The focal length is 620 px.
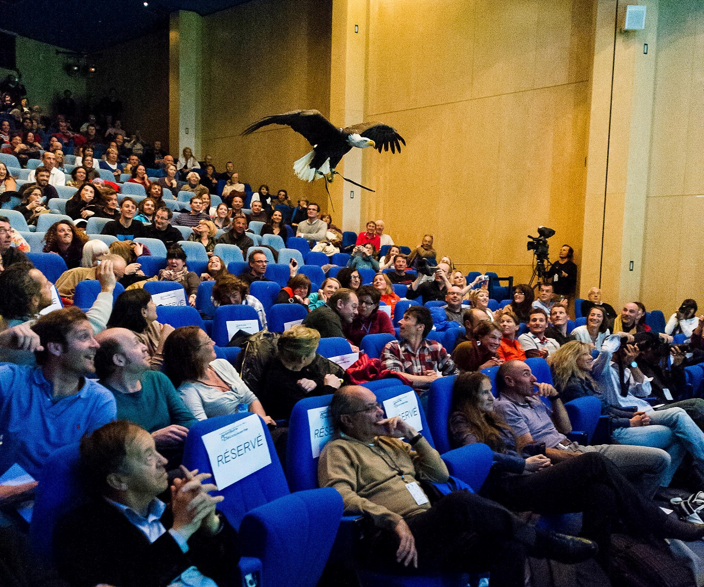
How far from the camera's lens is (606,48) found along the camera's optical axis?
6.47 metres

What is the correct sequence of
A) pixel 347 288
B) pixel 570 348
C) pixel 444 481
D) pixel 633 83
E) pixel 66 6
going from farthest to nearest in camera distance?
pixel 66 6, pixel 633 83, pixel 347 288, pixel 570 348, pixel 444 481

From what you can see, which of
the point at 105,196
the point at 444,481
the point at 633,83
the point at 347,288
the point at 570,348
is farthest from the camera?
the point at 633,83

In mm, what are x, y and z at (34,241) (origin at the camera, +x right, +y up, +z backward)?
(-2150, 350, -4191)

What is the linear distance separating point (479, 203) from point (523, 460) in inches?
226

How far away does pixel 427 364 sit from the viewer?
307cm

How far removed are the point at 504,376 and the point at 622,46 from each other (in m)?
5.19

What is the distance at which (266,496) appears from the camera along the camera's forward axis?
1757 millimetres

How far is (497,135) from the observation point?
7547 millimetres

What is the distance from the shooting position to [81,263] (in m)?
3.89

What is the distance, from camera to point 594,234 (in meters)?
6.61

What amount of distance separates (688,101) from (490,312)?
4016mm

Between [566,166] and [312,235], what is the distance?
9.82ft

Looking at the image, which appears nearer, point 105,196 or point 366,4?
point 105,196

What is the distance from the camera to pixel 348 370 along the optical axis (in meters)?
2.76

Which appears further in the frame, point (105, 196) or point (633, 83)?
point (633, 83)

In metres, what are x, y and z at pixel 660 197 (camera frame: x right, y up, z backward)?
(3.29, 1.02, -6.59)

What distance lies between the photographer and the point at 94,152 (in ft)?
29.9

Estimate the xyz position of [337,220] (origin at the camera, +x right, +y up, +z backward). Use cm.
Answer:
(-21, 101, -852)

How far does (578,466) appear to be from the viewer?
2182 mm

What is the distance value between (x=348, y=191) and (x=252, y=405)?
6.55 metres

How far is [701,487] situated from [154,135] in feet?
36.6

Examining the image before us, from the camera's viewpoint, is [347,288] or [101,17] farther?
[101,17]
